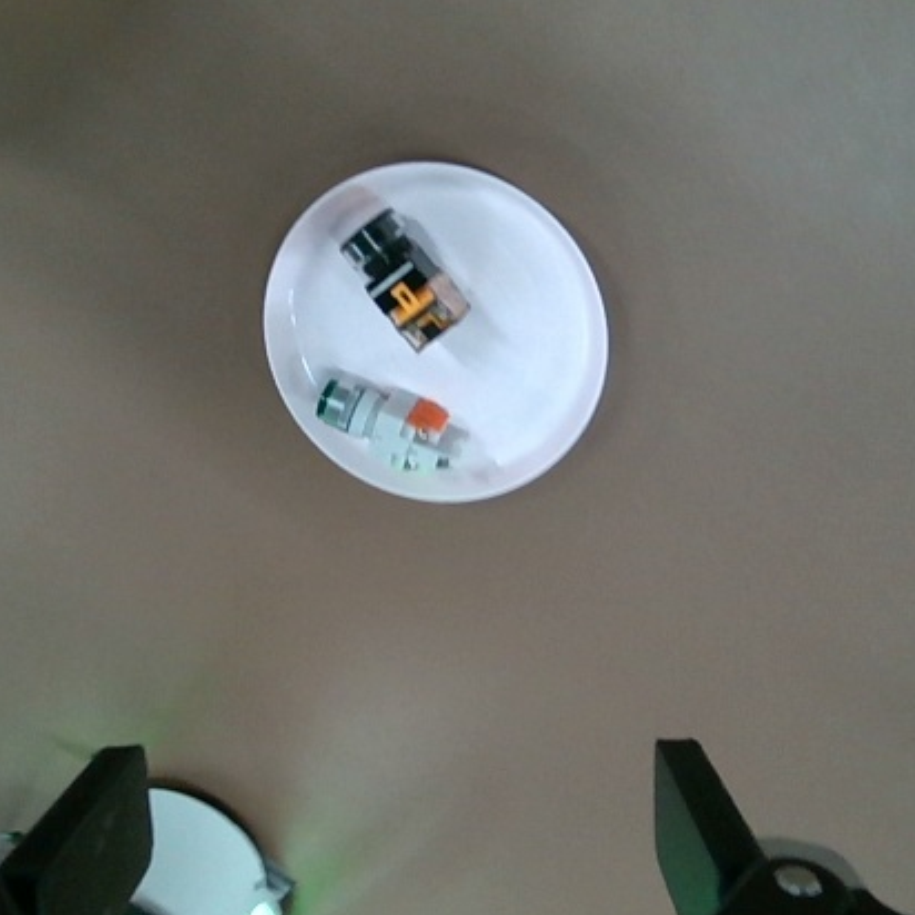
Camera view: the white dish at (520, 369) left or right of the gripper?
Right.
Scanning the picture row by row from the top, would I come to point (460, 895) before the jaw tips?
No.
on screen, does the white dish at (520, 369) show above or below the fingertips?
The white dish at (520, 369) appears above the fingertips in the picture.
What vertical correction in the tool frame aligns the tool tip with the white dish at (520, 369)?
Just 6.5 centimetres up.
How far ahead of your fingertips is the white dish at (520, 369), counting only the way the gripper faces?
30.4 centimetres forward.
